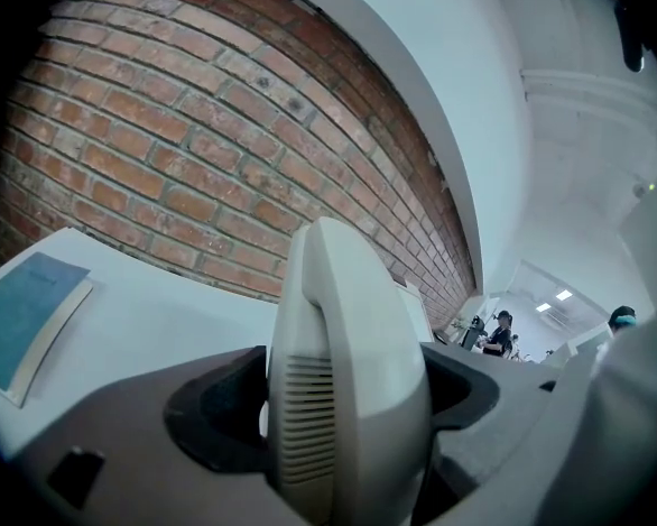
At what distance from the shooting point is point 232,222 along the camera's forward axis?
35.3 centimetres

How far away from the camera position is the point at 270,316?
17.21 inches

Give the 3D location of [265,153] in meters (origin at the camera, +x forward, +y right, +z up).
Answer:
(0.319, -0.138, 0.237)

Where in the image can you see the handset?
(353, 405)

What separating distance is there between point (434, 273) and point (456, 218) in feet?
1.143

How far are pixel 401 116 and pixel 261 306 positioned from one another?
2.315 ft

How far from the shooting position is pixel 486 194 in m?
0.558

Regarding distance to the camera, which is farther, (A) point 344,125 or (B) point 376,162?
(B) point 376,162

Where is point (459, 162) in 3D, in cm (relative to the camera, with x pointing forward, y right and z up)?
(41.9, 42.4, 33.5)

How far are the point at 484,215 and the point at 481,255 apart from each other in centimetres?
37.0

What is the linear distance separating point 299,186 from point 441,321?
1.878m

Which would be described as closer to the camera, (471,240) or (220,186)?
(220,186)

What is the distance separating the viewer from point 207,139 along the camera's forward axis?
0.256m

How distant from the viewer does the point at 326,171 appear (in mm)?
398

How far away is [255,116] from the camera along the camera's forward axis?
27.3cm

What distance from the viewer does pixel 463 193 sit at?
541mm

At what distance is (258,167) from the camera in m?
0.327

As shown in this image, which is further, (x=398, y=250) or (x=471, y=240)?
(x=471, y=240)
